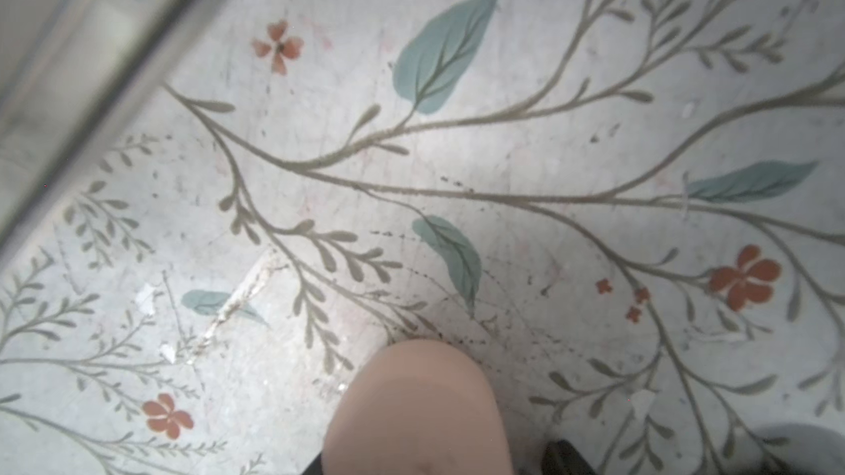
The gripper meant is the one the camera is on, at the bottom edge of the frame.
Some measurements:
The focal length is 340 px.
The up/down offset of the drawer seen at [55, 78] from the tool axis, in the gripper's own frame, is 9.0 centimeters up.
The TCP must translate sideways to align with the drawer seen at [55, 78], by 9.9 centimeters to the left.
